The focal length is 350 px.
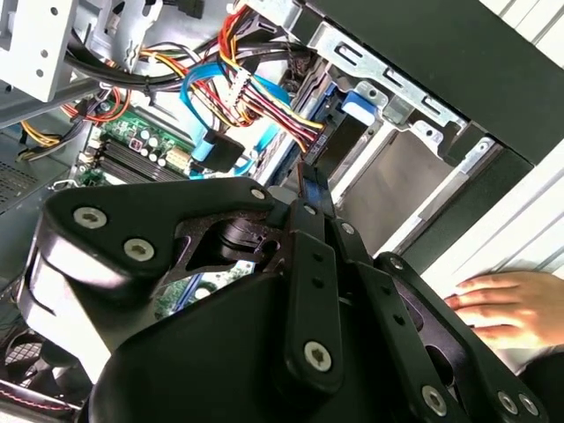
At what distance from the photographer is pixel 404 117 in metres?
0.180

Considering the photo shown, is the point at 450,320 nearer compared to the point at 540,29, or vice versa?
the point at 450,320

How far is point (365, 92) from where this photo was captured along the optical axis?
0.552 ft

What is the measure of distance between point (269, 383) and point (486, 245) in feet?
1.324

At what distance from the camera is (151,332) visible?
6.3 centimetres

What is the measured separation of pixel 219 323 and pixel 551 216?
424mm

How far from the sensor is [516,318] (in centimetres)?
37.2

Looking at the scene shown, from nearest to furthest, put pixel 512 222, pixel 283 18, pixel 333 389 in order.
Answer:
pixel 333 389 → pixel 283 18 → pixel 512 222

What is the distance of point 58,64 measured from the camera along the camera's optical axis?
167 mm

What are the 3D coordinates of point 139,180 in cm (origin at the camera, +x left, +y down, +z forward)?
(14.2, -3.0, 35.0)

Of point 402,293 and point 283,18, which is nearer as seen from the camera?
point 402,293

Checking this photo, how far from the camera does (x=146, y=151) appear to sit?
0.331 meters

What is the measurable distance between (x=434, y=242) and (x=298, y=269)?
0.130 meters

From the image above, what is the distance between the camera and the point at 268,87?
0.698 feet

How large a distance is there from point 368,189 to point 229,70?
18.9cm

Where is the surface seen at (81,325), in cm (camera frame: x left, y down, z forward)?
(3.9, 2.3, 6.7)

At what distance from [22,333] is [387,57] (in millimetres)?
406

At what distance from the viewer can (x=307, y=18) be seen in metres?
0.146

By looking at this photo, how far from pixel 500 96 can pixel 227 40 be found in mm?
131

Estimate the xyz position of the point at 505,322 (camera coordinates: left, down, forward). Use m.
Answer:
(-0.246, 0.123, 0.378)

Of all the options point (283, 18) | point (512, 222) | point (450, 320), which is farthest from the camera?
point (512, 222)

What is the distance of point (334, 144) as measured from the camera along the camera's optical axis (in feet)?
0.612

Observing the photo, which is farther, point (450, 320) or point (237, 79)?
point (237, 79)
